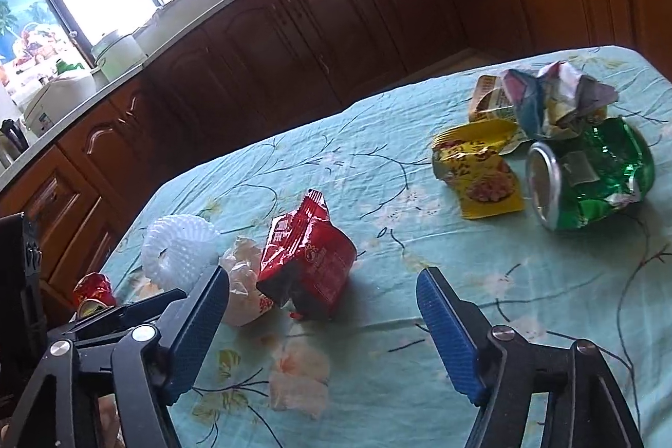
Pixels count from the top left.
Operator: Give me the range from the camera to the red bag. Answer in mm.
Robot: 171
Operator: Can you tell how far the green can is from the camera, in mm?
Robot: 134
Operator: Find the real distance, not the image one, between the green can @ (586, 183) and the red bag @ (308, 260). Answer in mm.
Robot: 169
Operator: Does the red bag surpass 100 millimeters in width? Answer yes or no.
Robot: No.
